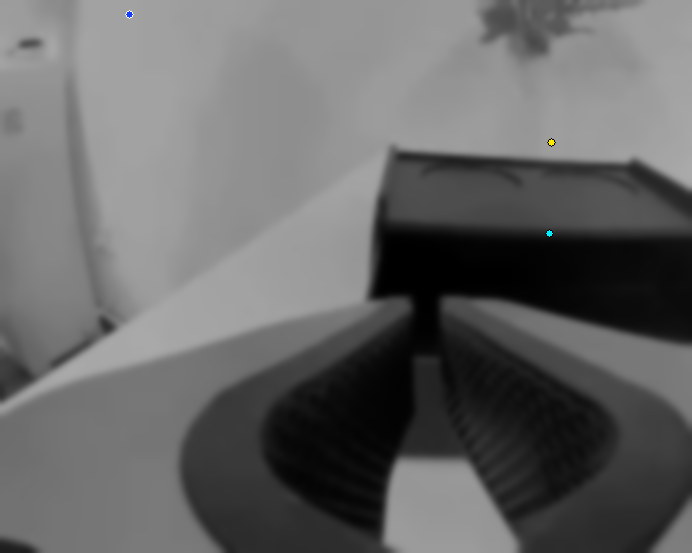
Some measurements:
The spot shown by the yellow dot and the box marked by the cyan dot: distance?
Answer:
Close to 0.340 meters.
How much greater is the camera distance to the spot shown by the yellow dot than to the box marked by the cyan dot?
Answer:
That's about 0.261 meters.
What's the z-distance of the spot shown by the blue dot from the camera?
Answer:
Somewhere near 0.708 meters.
